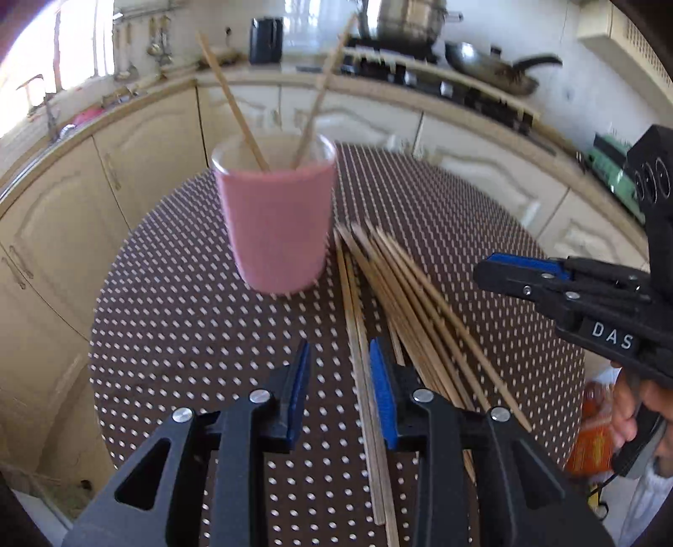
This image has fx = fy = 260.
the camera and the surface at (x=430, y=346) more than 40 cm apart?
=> No
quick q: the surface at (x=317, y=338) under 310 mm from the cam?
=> Yes
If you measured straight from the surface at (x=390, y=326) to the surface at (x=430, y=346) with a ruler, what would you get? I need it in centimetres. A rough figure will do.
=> Approximately 4 cm.
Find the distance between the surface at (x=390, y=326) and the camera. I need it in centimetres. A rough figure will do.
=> It's 21 cm away.
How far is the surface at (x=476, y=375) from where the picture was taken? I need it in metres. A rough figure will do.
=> I'd say 0.19 m.
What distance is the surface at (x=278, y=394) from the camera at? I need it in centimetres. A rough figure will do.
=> 9 cm, roughly.
